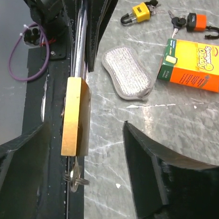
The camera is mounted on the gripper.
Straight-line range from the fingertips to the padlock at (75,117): 4.7 centimeters.
